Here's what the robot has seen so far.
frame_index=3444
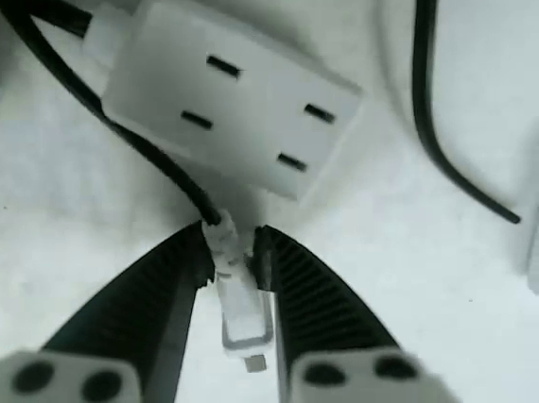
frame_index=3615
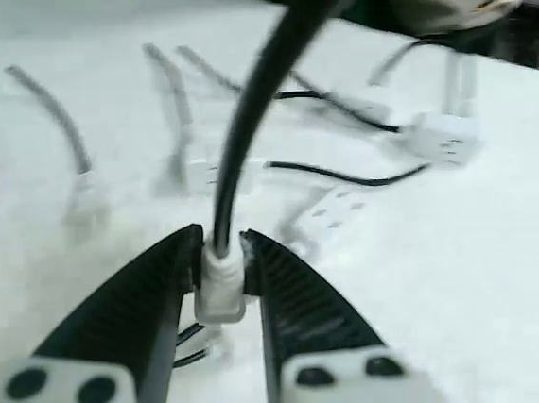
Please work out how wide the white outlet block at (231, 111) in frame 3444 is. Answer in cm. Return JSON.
{"result_cm": 3.2}
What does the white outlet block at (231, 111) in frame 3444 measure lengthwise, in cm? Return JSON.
{"result_cm": 5.4}
